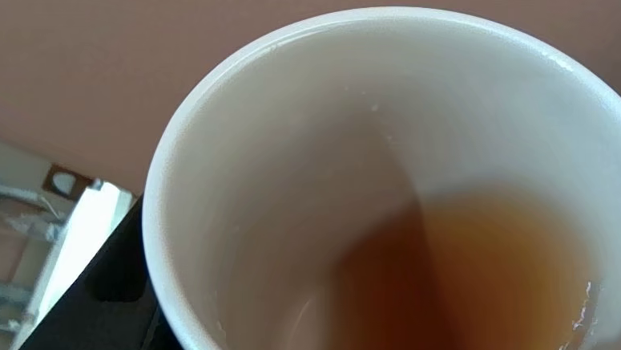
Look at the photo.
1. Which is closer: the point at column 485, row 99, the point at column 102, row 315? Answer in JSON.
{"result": "point at column 102, row 315"}
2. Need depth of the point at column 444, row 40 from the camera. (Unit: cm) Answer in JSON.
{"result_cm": 10.6}
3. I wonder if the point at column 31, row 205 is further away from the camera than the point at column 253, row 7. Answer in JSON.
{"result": true}
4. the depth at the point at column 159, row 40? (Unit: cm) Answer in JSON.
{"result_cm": 32.2}
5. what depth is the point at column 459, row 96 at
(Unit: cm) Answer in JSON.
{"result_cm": 11.5}
